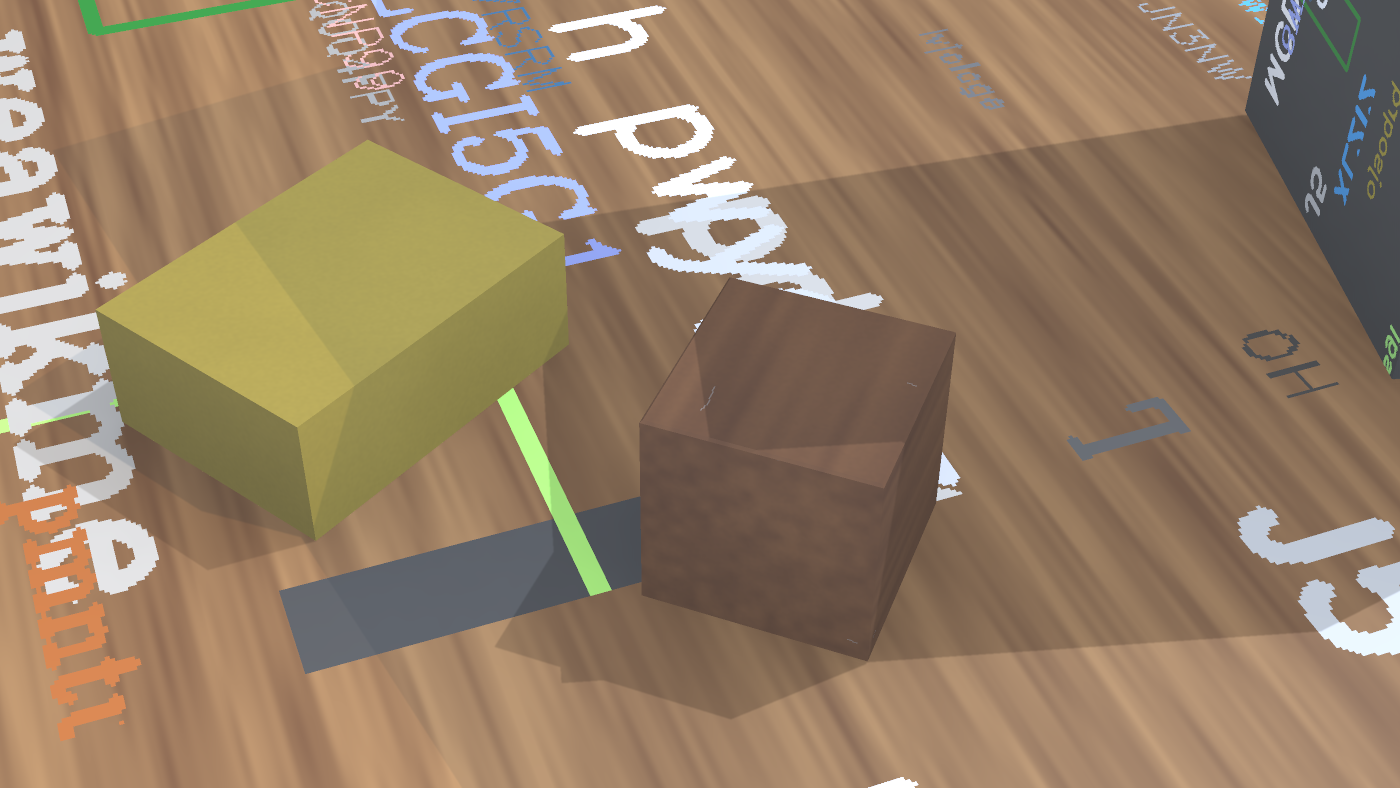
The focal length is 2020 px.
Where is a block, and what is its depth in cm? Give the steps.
Pixel: (337, 333)
Edges: (172, 451), (494, 201)
Span in the image = sqrt((494 - 172)**2 + (451 - 201)**2) = 408 px
Actual span ~ 5.7 cm
Distance from the camera = focal length * actual span / span in the image = 2020 * 5.7 / 408 = 28.2 cm
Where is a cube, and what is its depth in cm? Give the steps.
Pixel: (793, 465)
Edges: (746, 625), (827, 301)
Span in the image = sqrt((827 - 746)**2 + (625 - 301)**2) = 334 px
Actual span ~ 4.2 cm
Distance from the camera = focal length * actual span / span in the image = 2020 * 4.2 / 334 = 25.4 cm
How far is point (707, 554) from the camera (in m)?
0.25
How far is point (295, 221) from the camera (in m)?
0.29
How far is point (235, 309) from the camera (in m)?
0.27
